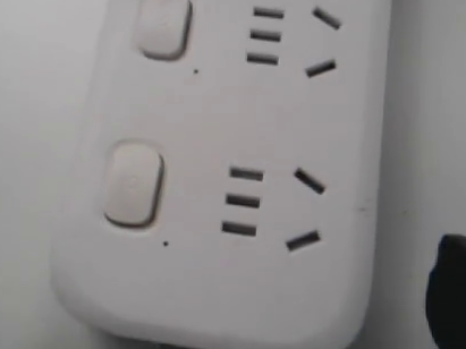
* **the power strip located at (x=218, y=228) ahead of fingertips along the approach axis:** 6 millimeters
